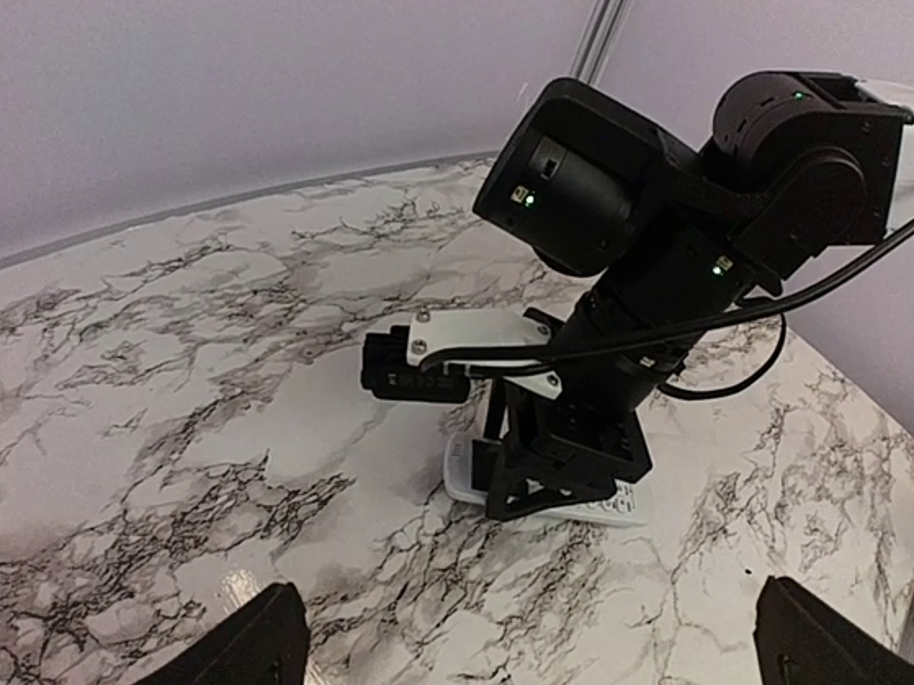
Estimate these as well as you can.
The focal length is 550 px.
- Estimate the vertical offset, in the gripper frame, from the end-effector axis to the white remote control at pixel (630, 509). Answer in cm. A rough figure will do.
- 17 centimeters down
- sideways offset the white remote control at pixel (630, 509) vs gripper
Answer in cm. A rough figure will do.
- 7 centimeters to the right
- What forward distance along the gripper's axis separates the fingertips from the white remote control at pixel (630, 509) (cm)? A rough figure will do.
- 22 centimeters
